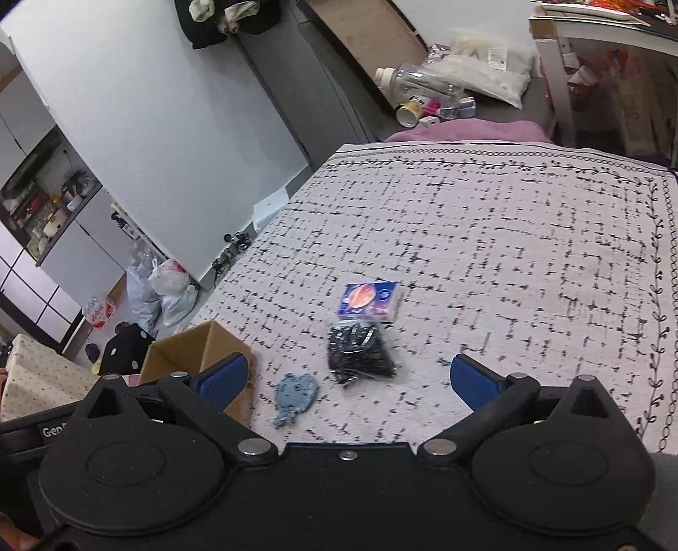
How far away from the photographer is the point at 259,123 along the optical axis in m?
1.461

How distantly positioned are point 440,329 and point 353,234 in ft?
0.785

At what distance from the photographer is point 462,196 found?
0.443 meters

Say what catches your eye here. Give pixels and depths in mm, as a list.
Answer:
- small colourful pack [369, 300]: 371 mm

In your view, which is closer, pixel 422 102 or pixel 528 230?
pixel 528 230

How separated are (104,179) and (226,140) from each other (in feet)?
2.070

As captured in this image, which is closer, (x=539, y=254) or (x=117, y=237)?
(x=539, y=254)

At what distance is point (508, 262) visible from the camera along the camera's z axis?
33.0 centimetres

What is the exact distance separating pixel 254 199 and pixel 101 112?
0.930 m

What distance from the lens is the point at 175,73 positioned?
3.479 ft

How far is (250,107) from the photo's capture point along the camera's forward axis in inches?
54.73

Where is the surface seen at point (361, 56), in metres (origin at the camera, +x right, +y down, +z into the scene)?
(0.033, -0.571, 0.667)

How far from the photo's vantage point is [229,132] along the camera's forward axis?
1.358m

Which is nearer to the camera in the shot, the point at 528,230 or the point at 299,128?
the point at 528,230

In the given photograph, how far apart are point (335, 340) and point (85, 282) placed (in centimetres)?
255.5

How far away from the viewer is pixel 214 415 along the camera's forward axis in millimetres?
66

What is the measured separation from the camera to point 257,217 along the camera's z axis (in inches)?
56.09

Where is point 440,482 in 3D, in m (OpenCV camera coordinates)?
(0.016, 0.036, 0.046)
